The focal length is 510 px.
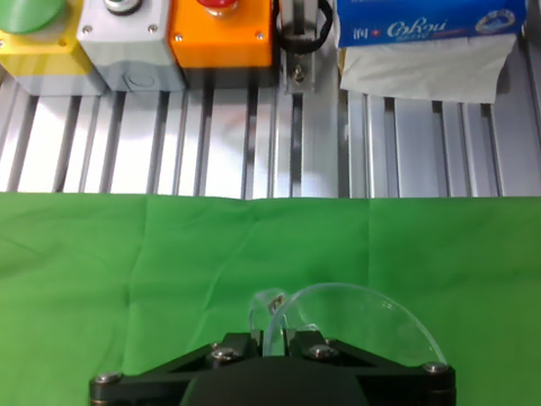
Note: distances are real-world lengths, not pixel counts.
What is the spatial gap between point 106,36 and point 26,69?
0.082 m

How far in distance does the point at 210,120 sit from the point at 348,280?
184 millimetres

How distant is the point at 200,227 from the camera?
0.401 metres

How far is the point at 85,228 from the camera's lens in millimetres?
408

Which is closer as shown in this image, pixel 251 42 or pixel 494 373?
pixel 494 373

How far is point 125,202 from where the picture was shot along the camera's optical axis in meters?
0.413

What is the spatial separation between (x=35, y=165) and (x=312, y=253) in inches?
9.68

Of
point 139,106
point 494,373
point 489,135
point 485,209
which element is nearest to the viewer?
point 494,373

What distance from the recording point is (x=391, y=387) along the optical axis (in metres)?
0.122

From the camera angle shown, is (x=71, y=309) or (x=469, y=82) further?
(x=469, y=82)

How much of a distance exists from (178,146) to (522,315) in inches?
11.67

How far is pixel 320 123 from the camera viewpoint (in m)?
0.432

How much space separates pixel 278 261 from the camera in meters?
0.386

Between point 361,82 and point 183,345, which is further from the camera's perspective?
point 361,82

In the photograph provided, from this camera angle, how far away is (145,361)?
37.1cm

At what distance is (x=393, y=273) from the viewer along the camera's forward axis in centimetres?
37.6

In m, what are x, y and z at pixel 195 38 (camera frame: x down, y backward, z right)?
(-0.127, -0.395, -0.058)

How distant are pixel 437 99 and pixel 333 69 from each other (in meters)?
0.094

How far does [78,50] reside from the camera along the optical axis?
0.404 m

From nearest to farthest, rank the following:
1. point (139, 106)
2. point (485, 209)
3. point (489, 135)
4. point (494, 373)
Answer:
point (494, 373) → point (485, 209) → point (489, 135) → point (139, 106)

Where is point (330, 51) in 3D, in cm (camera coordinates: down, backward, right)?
(-13.6, -45.6, 5.4)

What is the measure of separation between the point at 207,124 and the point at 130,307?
166 mm

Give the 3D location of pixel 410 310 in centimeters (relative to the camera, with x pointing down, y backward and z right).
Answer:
(7.8, -36.7, 10.2)
